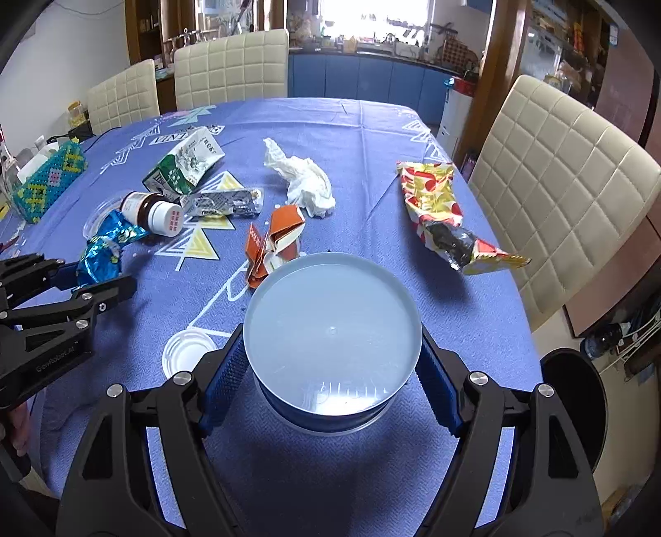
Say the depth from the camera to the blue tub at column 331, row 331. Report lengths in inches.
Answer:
approximately 3.8 in
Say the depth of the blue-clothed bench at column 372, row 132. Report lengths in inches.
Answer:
approximately 14.7 in
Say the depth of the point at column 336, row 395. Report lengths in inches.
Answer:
approximately 3.2 in
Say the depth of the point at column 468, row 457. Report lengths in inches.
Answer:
approximately 1.6 in
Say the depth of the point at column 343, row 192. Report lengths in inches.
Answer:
approximately 10.2 in
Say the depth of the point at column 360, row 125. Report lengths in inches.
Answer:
approximately 15.4 in
